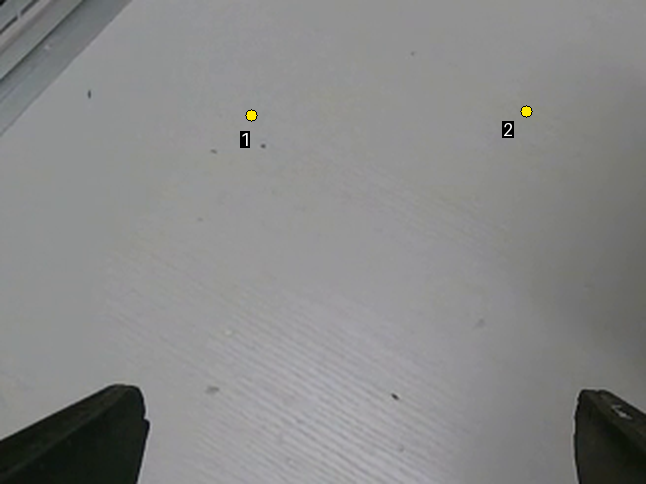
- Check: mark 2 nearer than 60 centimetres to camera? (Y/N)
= Y
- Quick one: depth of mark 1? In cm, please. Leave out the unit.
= 43.4
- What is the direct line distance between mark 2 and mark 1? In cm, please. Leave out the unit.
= 17.1
